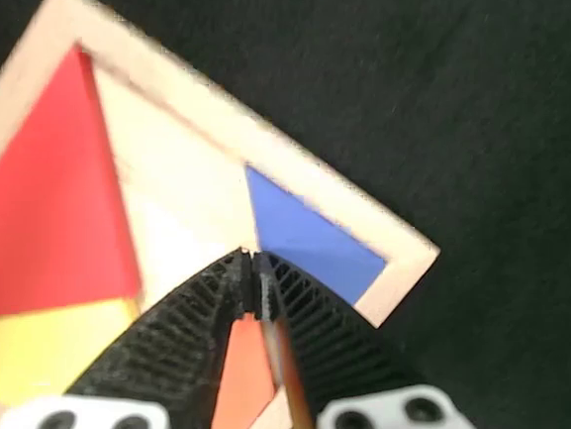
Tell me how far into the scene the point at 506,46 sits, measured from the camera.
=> 0.119 m
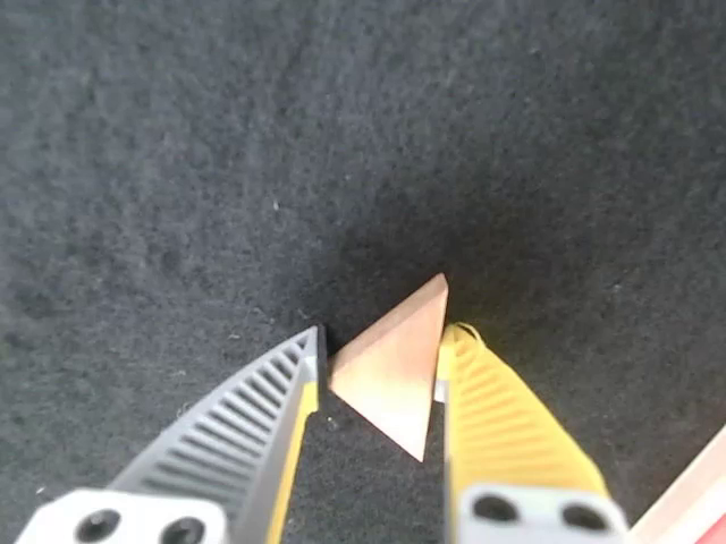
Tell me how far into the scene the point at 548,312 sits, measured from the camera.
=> 0.109 m
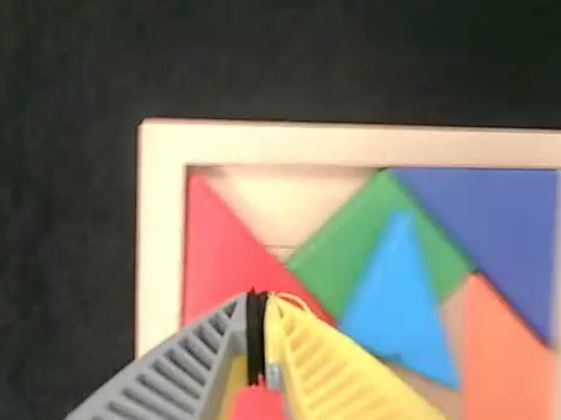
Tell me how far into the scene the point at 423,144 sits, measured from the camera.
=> 0.157 m
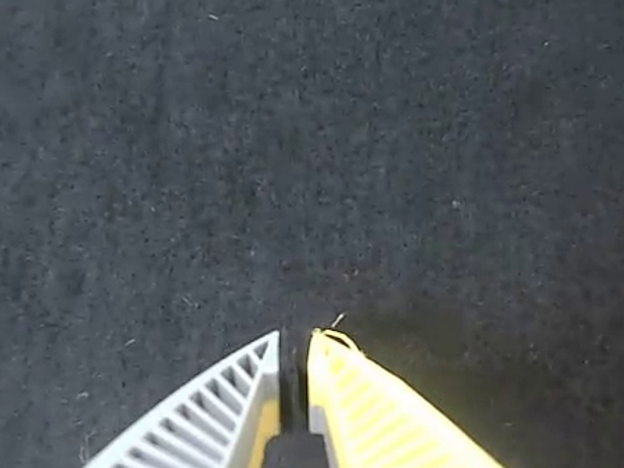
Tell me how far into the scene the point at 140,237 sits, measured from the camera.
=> 0.161 m
